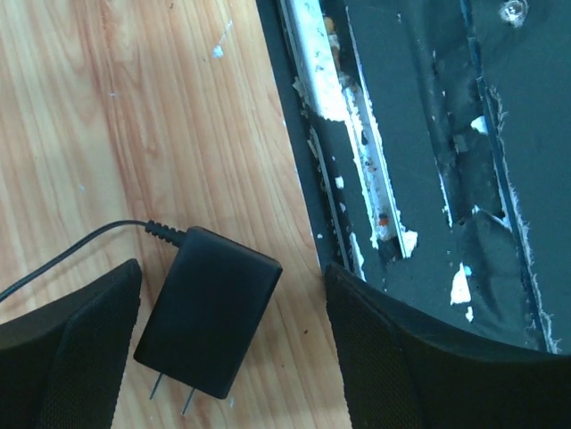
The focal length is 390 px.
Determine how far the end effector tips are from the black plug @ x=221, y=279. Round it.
Roughly 2 cm.
